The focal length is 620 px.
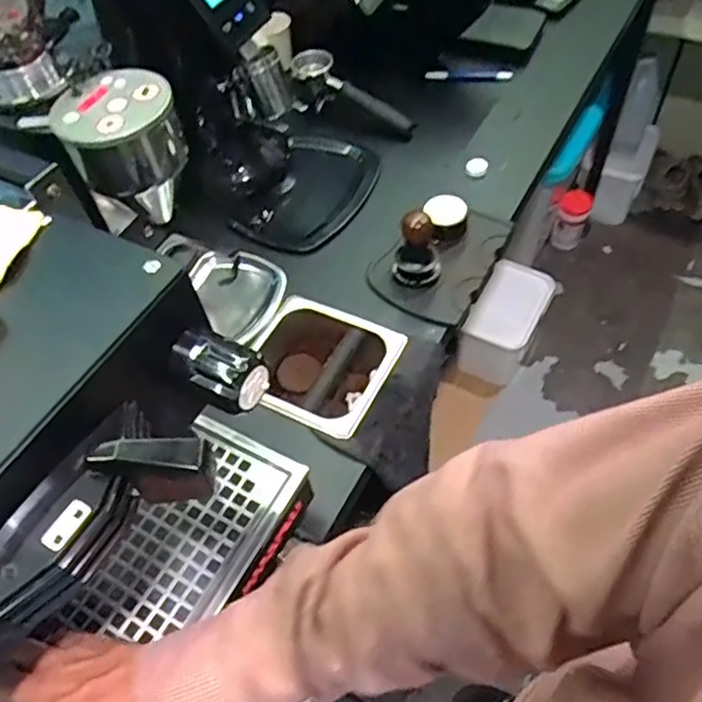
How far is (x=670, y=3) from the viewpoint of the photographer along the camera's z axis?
4.884 ft

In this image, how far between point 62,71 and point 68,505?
1.735 ft

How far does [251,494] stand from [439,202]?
0.492 meters

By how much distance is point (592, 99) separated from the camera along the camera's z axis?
6.255 ft

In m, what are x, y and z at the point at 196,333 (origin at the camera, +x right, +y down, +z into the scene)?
(-0.098, -0.011, 0.396)

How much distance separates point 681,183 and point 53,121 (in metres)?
2.150

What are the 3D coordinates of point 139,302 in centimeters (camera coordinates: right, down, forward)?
(-12.5, -2.9, 36.7)

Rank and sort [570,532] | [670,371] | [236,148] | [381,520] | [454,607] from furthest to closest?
[670,371] > [236,148] > [381,520] > [454,607] > [570,532]

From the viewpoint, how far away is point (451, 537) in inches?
14.02

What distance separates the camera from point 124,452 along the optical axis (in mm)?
321

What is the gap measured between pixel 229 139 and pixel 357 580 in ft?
2.453

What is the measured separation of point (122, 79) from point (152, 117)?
58 mm

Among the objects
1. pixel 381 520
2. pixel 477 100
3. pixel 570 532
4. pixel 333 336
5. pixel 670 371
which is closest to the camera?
pixel 570 532

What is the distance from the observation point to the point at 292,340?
86.2 cm

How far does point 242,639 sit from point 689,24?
66.96 inches

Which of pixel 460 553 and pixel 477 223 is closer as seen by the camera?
pixel 460 553

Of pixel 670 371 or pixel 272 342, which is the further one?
pixel 670 371

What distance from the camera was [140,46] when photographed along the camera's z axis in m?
0.831

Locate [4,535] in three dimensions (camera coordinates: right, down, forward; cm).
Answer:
(-17.8, 9.5, 31.9)

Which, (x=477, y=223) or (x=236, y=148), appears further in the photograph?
(x=236, y=148)

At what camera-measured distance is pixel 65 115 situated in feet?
2.000

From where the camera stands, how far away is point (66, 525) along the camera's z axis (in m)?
0.319

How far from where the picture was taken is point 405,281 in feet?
2.691
